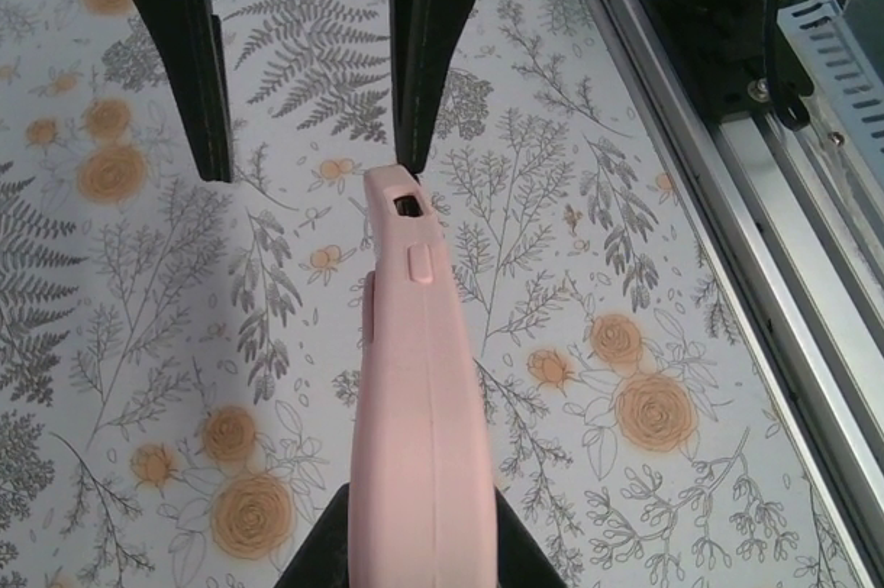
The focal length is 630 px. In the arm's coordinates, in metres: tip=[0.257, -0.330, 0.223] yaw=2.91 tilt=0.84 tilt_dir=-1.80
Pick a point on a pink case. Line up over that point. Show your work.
Pink case: pixel (422, 519)
Where the gripper would land: (417, 516)
Error right in the image ≈ 0.001 m
Error up in the image ≈ -0.002 m
Image right, in the arm's axes = (cos(yaw), sin(yaw)) = (cos(2.91), sin(2.91)) = (-0.973, 0.230)
Image up, in the arm's axes = (-sin(yaw), cos(yaw)) = (-0.230, -0.973)
Move = error right · image right + error up · image up = 0.001 · (-0.973, 0.230) + (-0.002) · (-0.230, -0.973) = (-0.001, 0.002) m
New position = tip + move = (0.257, -0.330) + (-0.001, 0.002) = (0.256, -0.328) m
Distance to move = √((-0.001)² + 0.002²) = 0.002 m
Lined up before the move (within 0.02 m)? 0.002 < 0.02, so yes
